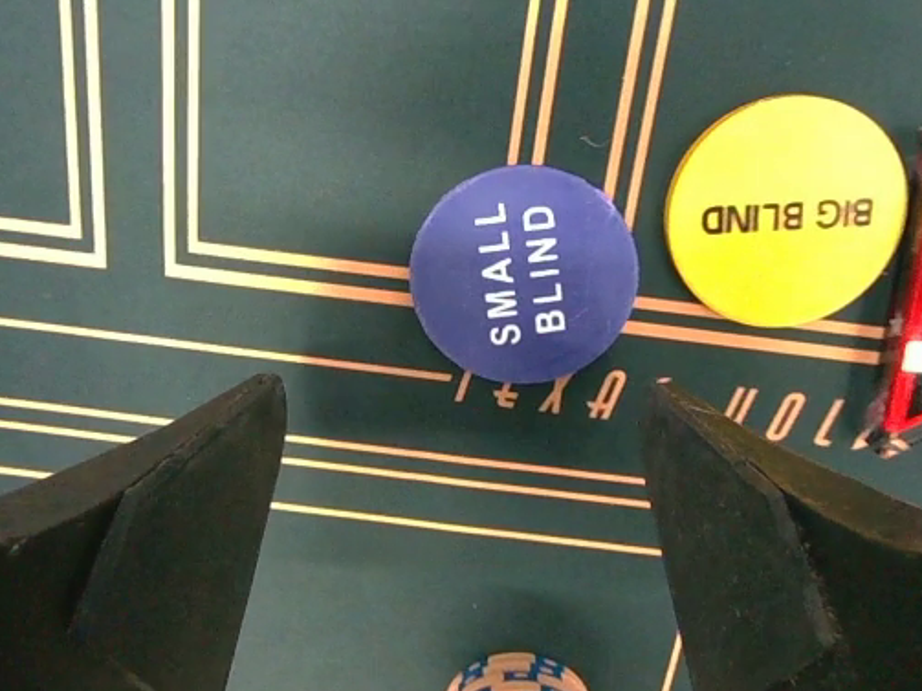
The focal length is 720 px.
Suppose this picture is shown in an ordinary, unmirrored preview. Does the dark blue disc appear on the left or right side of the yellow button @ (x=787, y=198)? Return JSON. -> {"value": "left"}
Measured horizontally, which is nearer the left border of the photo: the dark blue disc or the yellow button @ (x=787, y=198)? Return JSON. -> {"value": "the dark blue disc"}
